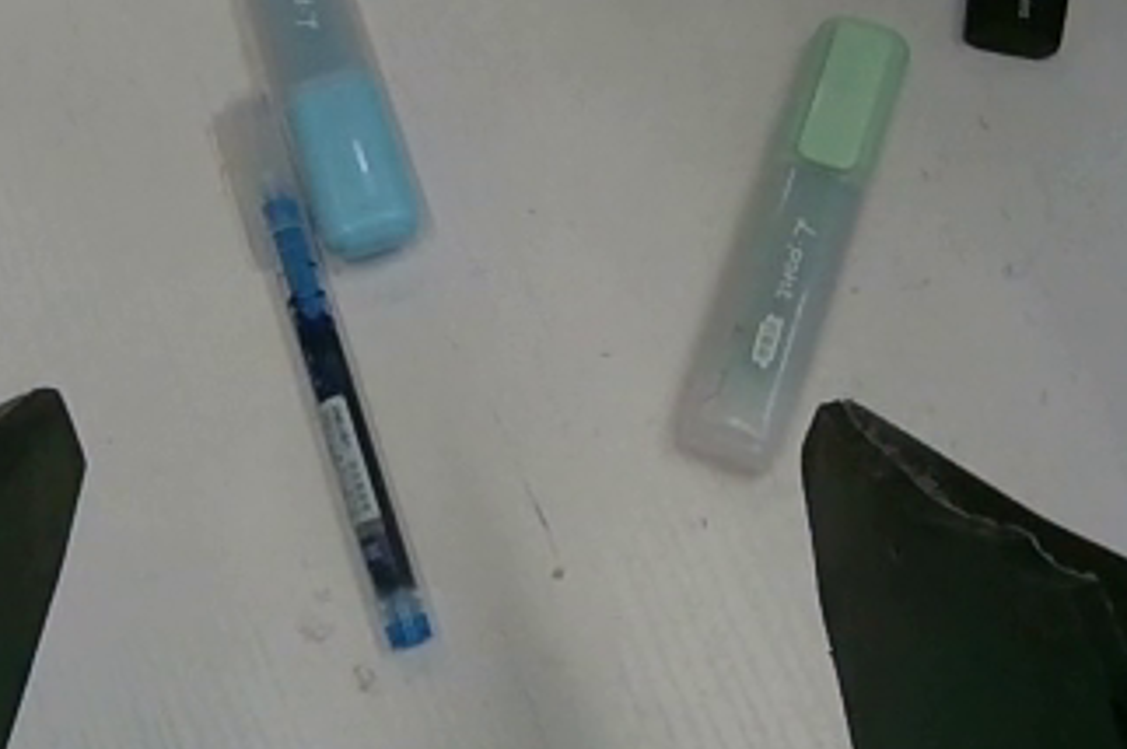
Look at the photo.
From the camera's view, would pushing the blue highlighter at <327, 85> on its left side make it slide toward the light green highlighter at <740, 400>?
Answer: yes
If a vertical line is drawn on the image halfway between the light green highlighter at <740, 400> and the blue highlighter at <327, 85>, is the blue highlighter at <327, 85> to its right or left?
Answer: left
